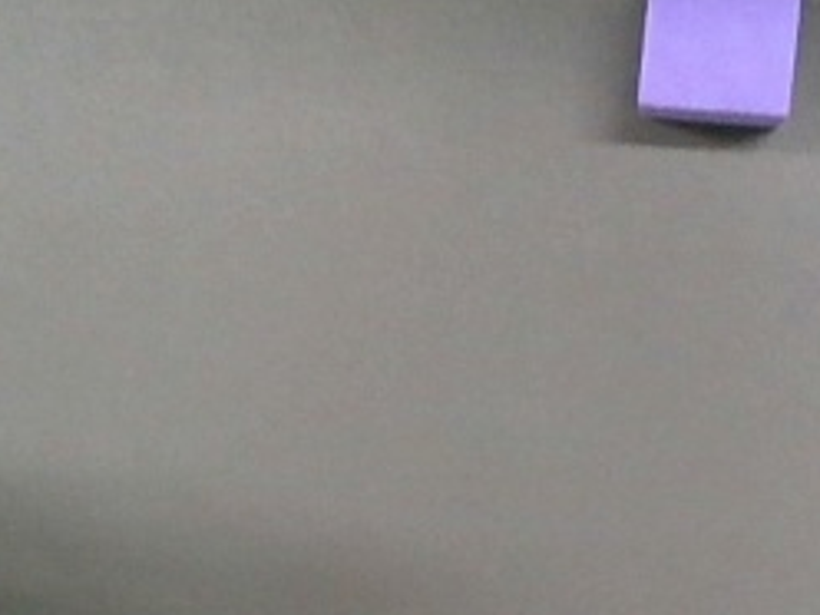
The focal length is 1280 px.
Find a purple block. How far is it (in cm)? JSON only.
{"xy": [722, 18], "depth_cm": 51.2}
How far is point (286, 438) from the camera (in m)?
0.618
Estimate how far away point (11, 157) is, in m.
0.616
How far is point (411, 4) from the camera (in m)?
0.583
